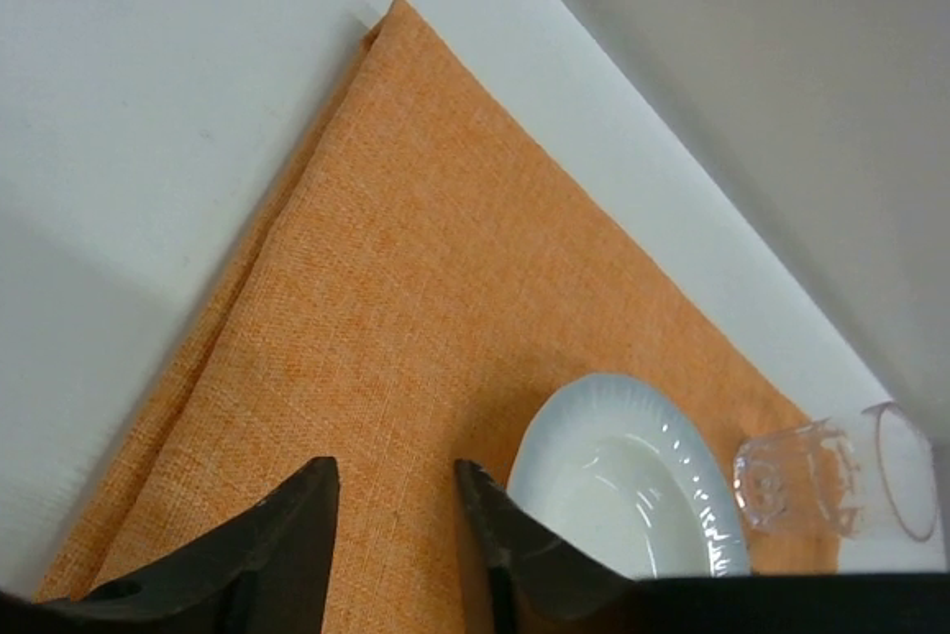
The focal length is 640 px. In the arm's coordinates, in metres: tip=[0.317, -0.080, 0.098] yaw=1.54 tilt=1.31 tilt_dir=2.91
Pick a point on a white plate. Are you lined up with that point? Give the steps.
White plate: pixel (622, 475)
Going straight down, the gripper lands at: (255, 524)
Gap right in the image ≈ 0.183 m
Gap up in the image ≈ 0.041 m
Image right, in the arm's axes = (cos(yaw), sin(yaw)) = (cos(1.54), sin(1.54)) = (0.031, 1.000)
Image up, in the arm's axes = (-sin(yaw), cos(yaw)) = (-1.000, 0.031)
Move = gap right · image right + gap up · image up = 0.183 · (0.031, 1.000) + 0.041 · (-1.000, 0.031) = (-0.035, 0.184) m
Target = tip + move = (0.317, -0.080) + (-0.035, 0.184) = (0.282, 0.104) m
Length of the move = √((-0.035)² + 0.184²) = 0.187 m
Lined up (within 0.02 m)? 0.187 ≥ 0.02, so no
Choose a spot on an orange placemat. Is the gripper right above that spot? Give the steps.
Orange placemat: pixel (392, 294)
Going straight down, the gripper lands at: (255, 524)
Gap right in the image ≈ 0.047 m
Gap up in the image ≈ 0.099 m
Image right, in the arm's axes = (cos(yaw), sin(yaw)) = (cos(1.54), sin(1.54)) = (0.031, 1.000)
Image up, in the arm's axes = (-sin(yaw), cos(yaw)) = (-1.000, 0.031)
Move = gap right · image right + gap up · image up = 0.047 · (0.031, 1.000) + 0.099 · (-1.000, 0.031) = (-0.098, 0.050) m
Target = tip + move = (0.317, -0.080) + (-0.098, 0.050) = (0.219, -0.030) m
Length of the move = √((-0.098)² + 0.050²) = 0.110 m
Lined up (within 0.02 m)? 0.110 ≥ 0.02, so no
